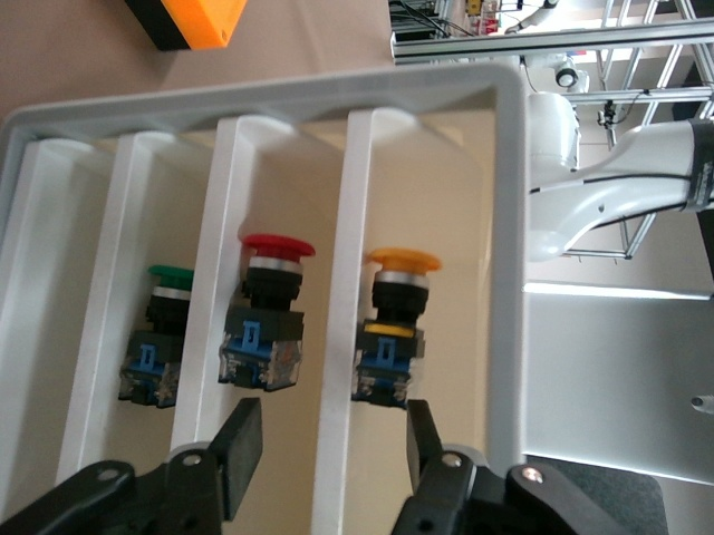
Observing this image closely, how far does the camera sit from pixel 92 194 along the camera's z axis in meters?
0.271

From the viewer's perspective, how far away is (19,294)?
24.3 cm

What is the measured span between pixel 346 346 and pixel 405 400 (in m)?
0.045

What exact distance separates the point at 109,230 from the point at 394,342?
15.9 cm

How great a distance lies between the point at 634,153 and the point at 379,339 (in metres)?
0.500

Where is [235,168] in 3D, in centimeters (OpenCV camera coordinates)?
(-6.1, -5.1, 21.1)

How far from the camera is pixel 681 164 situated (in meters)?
0.508

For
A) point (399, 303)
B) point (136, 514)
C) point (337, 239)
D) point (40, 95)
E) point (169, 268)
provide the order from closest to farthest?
1. point (136, 514)
2. point (337, 239)
3. point (399, 303)
4. point (169, 268)
5. point (40, 95)

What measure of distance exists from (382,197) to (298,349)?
3.69 inches

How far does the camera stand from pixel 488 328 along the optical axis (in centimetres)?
16.3

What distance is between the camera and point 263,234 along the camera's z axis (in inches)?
8.84

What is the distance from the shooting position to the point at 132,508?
103 mm

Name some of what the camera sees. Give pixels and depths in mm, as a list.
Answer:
- red button (275, 291): 223 mm
- green button (169, 317): 242 mm

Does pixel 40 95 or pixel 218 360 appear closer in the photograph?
pixel 218 360

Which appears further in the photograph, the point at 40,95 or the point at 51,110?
the point at 40,95

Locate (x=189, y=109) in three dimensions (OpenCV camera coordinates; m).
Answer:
(-0.088, -0.084, 0.221)

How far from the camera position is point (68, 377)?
255 millimetres

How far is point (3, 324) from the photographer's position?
0.775 feet
